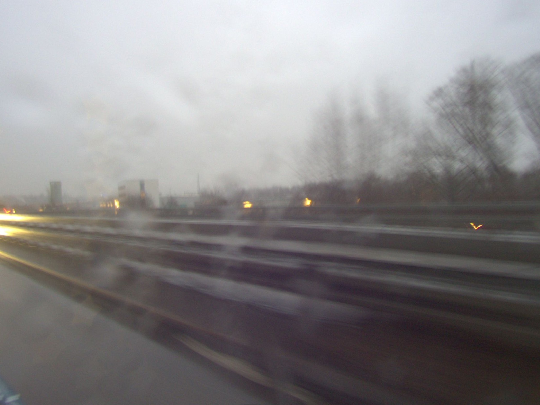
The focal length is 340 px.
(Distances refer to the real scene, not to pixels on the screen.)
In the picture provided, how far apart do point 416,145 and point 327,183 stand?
5680 millimetres

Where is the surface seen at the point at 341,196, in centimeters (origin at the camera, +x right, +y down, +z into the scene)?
(496, -41, 2369)

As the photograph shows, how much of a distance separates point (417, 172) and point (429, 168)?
0.82 metres

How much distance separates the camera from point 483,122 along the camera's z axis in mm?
29428

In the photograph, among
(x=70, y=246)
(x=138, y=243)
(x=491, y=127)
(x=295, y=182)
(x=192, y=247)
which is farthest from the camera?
(x=491, y=127)

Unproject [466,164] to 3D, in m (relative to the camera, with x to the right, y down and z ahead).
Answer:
(19.31, -3.63, 34.24)

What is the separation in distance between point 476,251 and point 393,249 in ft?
2.15

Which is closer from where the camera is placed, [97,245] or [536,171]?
[97,245]

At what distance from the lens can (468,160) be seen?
3373cm

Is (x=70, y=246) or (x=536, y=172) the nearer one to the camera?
(x=70, y=246)

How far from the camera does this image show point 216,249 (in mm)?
10969

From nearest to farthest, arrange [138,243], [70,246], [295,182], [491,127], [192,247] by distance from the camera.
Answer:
[138,243] < [70,246] < [192,247] < [295,182] < [491,127]

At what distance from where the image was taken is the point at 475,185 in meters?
34.5

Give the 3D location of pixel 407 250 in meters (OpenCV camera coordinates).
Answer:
(1.25, 0.42, 3.16)

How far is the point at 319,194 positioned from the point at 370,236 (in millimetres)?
17369

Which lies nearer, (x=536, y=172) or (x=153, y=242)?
(x=153, y=242)

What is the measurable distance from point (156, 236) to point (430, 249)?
4844 millimetres

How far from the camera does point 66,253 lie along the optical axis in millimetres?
9958

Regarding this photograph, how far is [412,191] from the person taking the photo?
2141 centimetres

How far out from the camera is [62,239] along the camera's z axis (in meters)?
8.45

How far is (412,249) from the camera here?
314cm

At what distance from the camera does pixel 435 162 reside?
20.3 meters

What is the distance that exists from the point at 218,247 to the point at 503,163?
3246cm
